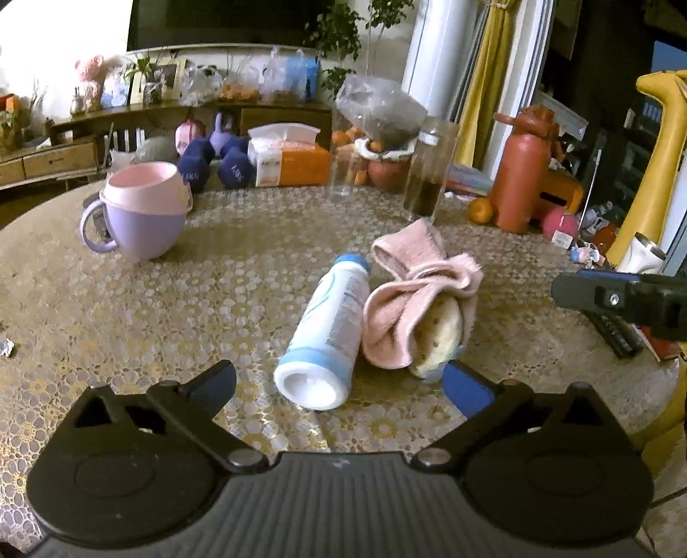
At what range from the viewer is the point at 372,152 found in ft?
1.92

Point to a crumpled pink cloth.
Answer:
(419, 301)

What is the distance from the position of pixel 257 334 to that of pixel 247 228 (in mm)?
194

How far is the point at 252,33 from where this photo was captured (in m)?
1.36

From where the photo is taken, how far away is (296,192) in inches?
21.69

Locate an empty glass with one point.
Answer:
(344, 172)

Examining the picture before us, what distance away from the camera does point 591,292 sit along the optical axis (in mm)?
141

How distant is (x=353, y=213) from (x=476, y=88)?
1407 millimetres

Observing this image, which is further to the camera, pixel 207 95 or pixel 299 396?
pixel 207 95

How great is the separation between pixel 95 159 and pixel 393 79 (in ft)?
6.05

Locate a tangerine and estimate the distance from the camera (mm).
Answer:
(481,210), 573 mm

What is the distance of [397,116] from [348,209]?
0.20 meters

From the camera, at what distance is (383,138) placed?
1.878 ft

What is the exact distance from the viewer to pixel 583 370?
0.30 m

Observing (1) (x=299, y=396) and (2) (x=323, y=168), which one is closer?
(1) (x=299, y=396)

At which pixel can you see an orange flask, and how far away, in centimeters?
(520, 176), 53.3 centimeters

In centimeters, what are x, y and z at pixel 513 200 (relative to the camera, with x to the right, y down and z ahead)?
(34.8, -17.0, 56.1)

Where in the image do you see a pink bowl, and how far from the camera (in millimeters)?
(142,210), 274 millimeters

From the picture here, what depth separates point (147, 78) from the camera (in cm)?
131.3

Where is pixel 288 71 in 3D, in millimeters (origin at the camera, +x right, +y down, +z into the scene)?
(-295, -1229, 1532)

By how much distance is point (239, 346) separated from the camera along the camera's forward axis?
0.27 metres

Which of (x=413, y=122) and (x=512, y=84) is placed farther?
(x=512, y=84)
